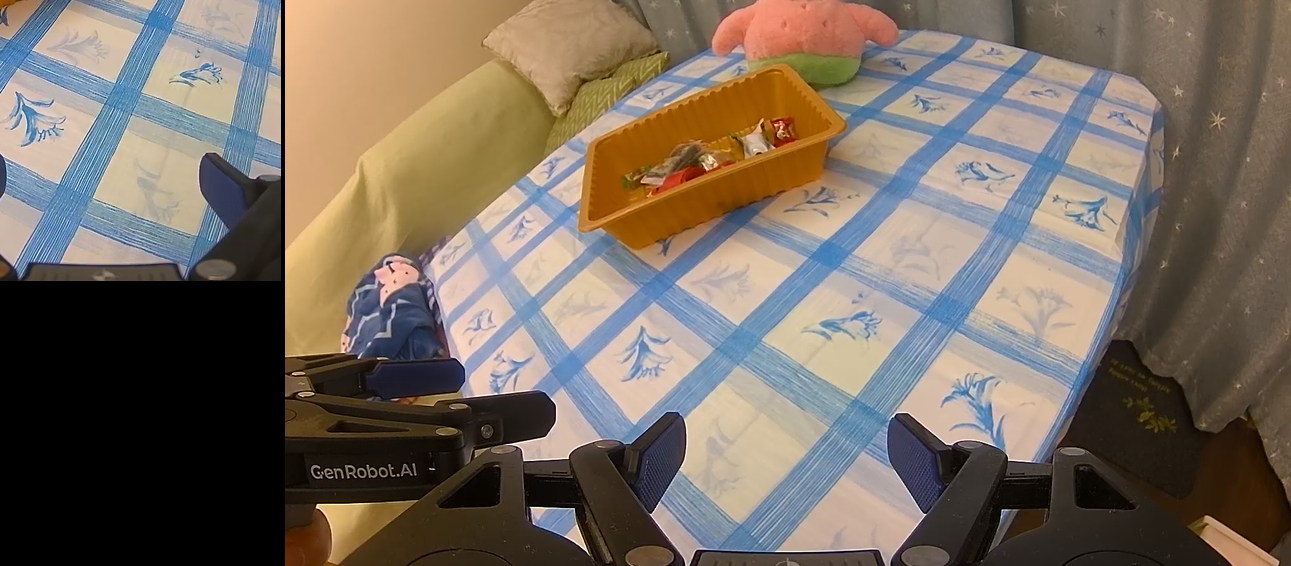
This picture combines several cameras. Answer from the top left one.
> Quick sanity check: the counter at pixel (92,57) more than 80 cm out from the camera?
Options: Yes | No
No
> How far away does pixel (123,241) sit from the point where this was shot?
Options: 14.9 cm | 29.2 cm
29.2 cm
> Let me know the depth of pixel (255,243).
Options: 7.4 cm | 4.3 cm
7.4 cm
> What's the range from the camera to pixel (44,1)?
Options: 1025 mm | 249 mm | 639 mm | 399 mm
399 mm
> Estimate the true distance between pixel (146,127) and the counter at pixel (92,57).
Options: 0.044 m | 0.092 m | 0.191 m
0.092 m
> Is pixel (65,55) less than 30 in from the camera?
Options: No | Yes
Yes
